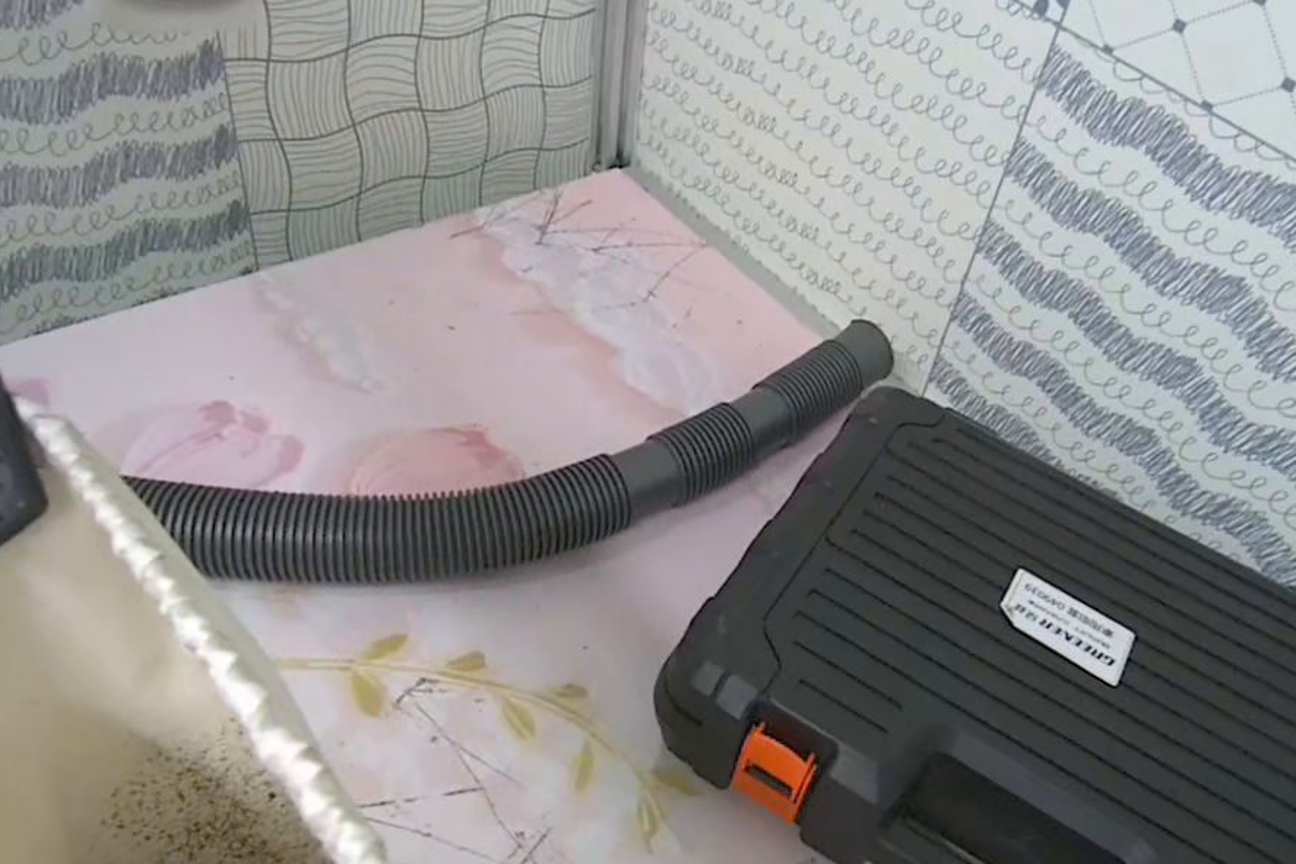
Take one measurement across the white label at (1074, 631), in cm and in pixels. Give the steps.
Physical size ≈ 7.1 cm
Edge pixels: (1006, 592), (1125, 660)
Apparent size = √((1125 − 1006)² + (660 − 592)²) = 137 px
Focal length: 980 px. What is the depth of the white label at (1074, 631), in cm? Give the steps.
Distance = focal length × physical size / apparent size = 980 × 7.1 / 137 = 50.8 cm
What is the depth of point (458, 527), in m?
0.55
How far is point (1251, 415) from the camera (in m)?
0.60
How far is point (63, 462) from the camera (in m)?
0.18
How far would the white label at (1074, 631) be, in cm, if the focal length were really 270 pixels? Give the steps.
Distance = focal length × physical size / apparent size = 270 × 7.1 / 137 = 14.0 cm
